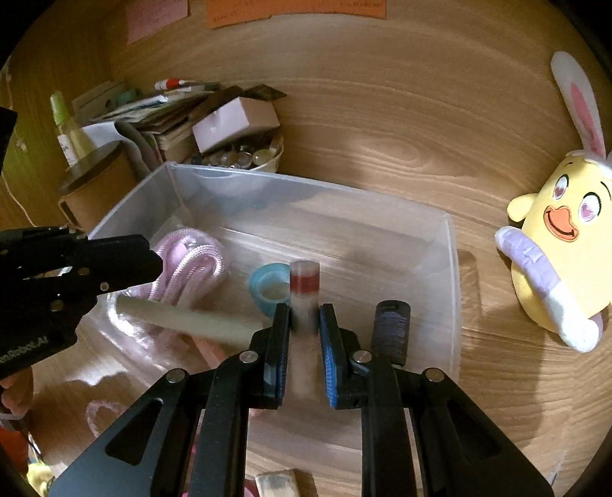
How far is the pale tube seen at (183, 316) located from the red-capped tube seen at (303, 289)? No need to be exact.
8cm

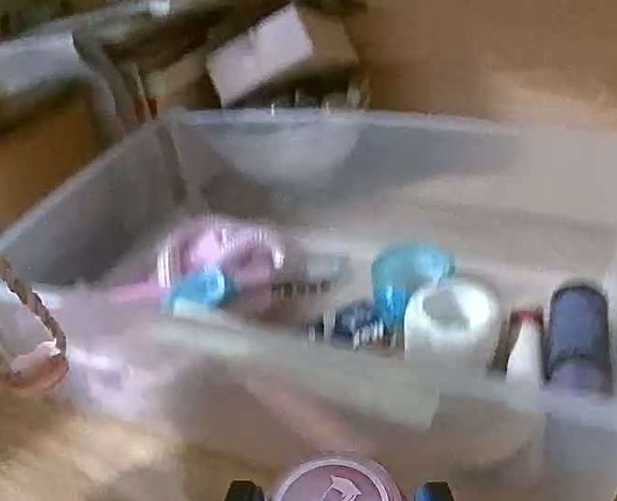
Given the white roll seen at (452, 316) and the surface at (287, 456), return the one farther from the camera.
the white roll seen at (452, 316)

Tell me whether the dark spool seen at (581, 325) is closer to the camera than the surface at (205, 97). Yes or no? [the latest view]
yes

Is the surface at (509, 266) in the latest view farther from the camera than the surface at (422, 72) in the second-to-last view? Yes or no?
yes

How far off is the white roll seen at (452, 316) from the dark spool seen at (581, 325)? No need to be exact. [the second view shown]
5cm

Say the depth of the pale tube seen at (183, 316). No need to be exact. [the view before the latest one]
13cm

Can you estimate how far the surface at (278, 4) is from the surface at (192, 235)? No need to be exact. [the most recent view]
16cm

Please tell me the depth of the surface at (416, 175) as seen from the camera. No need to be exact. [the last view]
28cm

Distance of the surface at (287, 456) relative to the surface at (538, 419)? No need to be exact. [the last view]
10cm

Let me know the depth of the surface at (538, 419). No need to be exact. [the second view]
13cm

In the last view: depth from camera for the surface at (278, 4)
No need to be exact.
34cm

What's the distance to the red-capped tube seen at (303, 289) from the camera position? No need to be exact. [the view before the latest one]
12cm

